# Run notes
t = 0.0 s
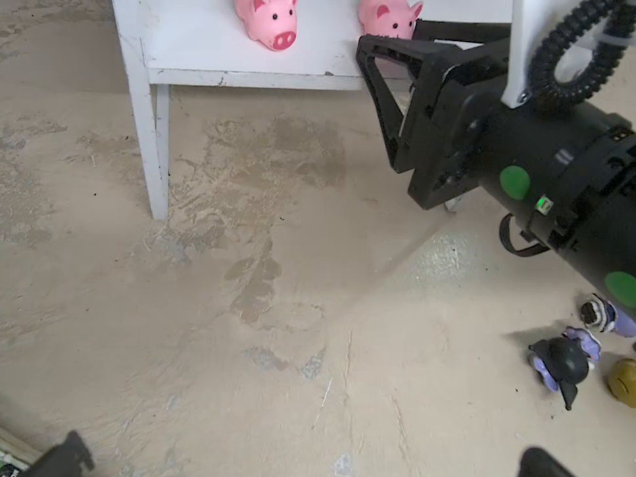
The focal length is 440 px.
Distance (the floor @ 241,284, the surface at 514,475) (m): 0.255
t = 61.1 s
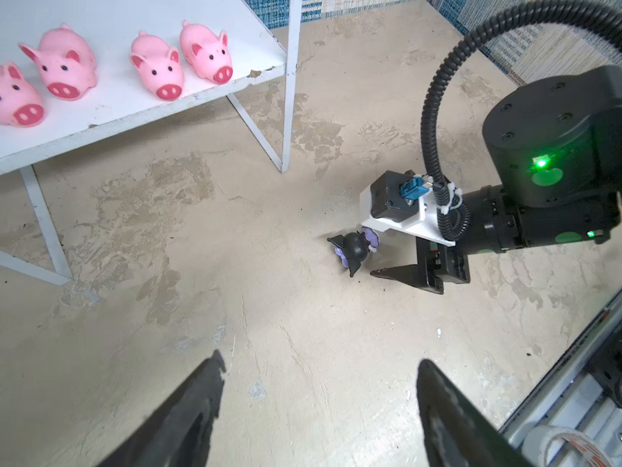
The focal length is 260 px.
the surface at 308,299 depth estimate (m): 0.326
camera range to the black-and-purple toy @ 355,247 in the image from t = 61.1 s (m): 0.326
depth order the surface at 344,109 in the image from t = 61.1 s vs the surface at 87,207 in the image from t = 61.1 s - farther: surface at 344,109 in the image from t = 61.1 s
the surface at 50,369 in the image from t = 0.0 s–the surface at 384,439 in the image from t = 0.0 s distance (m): 0.250
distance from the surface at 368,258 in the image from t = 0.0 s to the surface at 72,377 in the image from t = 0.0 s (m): 0.254
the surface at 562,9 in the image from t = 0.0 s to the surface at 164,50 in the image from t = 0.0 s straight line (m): 0.201
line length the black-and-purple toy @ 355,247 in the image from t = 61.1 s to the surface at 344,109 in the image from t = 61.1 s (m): 0.265
